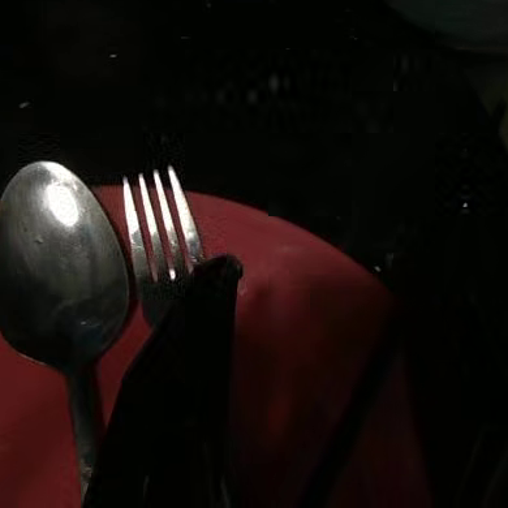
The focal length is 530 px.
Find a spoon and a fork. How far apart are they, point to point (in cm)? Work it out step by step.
Spoon: pixel (57, 285), depth ≈ 15.2 cm
Fork: pixel (159, 270), depth ≈ 16.7 cm
Gap across the image ≈ 2.6 cm
Depth gap = 16.7 − 15.2 = 1.5 cm
Straight-line distance = √(gap across the image² + depth gap²) = √(2.6² + 1.5²) = 3.0 cm
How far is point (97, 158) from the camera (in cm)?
20.0
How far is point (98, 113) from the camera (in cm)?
22.1
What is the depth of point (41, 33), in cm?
25.5
